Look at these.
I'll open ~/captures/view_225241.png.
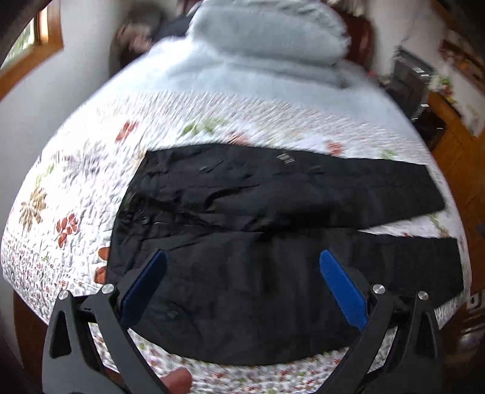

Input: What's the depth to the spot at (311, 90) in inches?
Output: approximately 26.0in
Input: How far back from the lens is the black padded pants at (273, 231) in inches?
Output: approximately 10.8in
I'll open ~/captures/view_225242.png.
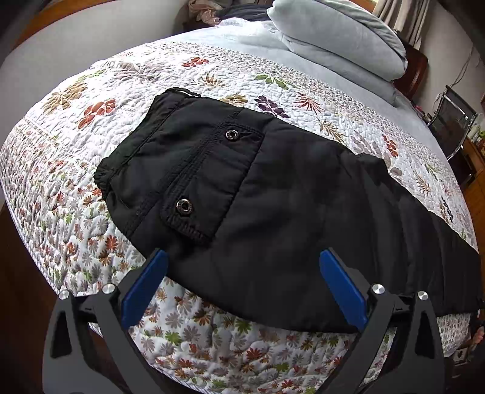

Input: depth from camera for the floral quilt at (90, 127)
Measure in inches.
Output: approximately 7.6in
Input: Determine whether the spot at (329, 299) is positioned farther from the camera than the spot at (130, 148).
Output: nope
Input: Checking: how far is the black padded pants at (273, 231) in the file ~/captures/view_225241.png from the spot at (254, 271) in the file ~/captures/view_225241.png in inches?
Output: approximately 2.7in
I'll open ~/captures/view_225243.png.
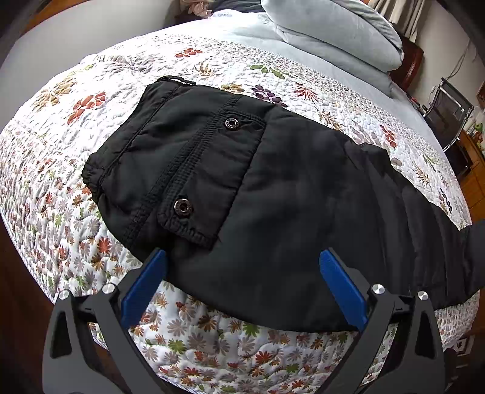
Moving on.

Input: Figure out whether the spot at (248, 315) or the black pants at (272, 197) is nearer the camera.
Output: the spot at (248, 315)
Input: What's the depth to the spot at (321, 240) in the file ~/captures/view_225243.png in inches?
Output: approximately 5.1in
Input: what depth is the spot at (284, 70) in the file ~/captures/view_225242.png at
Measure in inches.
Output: approximately 19.8in
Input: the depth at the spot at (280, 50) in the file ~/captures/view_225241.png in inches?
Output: approximately 23.1in
